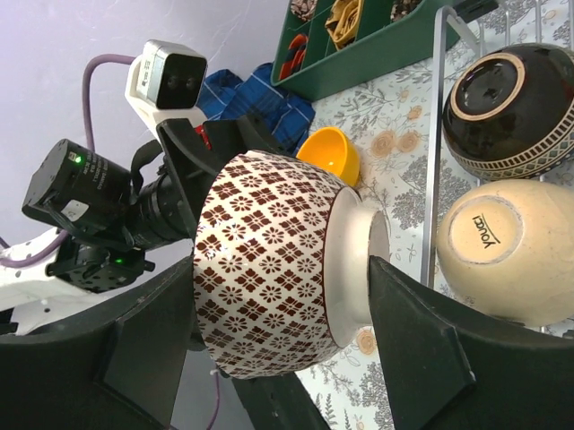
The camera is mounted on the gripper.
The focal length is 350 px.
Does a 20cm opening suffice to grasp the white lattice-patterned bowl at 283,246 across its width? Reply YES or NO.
YES

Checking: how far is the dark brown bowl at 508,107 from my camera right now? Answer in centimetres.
24.4

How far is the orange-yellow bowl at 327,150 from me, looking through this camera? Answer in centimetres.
50.8

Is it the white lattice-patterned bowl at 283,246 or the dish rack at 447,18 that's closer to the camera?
white lattice-patterned bowl

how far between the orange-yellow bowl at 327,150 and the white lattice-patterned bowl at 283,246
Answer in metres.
0.393

